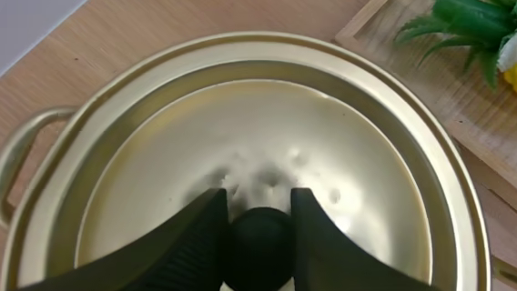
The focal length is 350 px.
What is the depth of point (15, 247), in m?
0.120
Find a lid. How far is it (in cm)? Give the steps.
Location: (258, 115)
Edge pixels: (50, 152), (474, 192)
Apparent span = sqrt((474 - 50)^2 + (192 - 152)^2) = 426 px
True span: about 16.2 cm
Distance = focal length * true span / apparent span = 350 * 16.2 / 426 = 13.3 cm
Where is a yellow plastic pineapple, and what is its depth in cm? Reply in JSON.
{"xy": [514, 38], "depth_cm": 18.1}
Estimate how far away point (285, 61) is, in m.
0.143
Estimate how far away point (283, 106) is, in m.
0.147
